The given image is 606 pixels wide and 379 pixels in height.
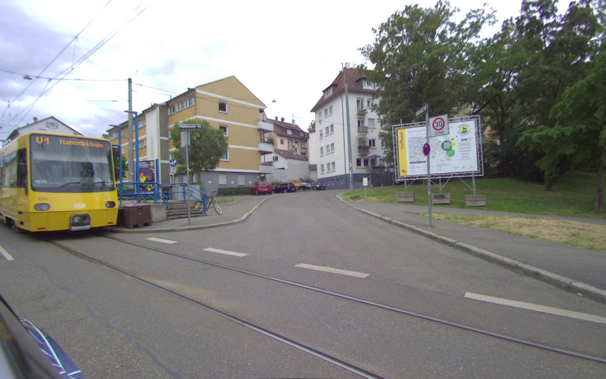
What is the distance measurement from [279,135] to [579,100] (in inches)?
2211

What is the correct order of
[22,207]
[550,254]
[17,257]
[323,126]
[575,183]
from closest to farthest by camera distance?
[550,254], [17,257], [22,207], [575,183], [323,126]

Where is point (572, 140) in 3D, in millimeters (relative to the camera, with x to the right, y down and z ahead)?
(15401, -2646, 17717)

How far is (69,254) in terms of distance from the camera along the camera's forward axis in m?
7.66

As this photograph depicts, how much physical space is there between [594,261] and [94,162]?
1367 cm

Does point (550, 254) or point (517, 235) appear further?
point (517, 235)

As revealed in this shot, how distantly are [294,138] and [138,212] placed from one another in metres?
63.8

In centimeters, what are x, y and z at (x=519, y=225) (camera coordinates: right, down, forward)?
(673, 110, 957)

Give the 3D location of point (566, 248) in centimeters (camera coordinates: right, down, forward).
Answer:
(554, 121, 650)

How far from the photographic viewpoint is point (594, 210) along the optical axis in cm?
1713

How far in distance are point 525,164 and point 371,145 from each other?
23346mm

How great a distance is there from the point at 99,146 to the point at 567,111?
2462cm

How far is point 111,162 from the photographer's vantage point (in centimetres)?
1144

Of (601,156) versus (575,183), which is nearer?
(601,156)

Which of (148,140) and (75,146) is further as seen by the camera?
(148,140)

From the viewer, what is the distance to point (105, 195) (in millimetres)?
10889

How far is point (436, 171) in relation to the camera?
19.9 metres

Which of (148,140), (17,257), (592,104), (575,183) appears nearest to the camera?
(17,257)

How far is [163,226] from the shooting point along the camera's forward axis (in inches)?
462

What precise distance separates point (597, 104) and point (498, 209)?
6696mm

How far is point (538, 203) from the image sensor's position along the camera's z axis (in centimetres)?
2000

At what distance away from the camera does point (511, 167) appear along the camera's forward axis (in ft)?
90.7

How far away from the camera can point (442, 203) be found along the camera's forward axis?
63.3 feet
